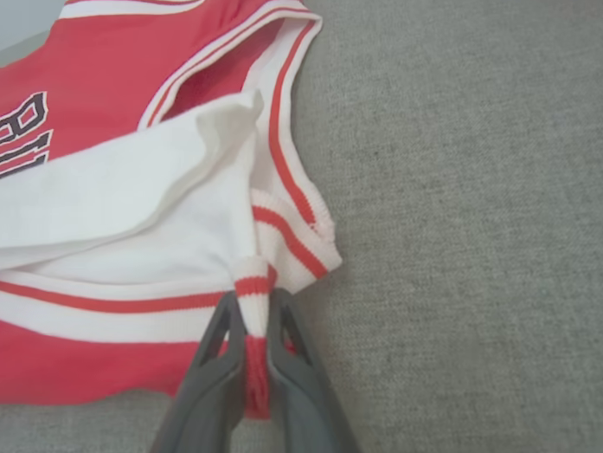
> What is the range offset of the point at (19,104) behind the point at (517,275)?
12.0 cm
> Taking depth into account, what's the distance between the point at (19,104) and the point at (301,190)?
19.3 cm
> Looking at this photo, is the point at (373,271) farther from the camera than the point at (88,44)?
no
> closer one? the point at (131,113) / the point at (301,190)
the point at (301,190)
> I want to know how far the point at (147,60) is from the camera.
22.9 cm
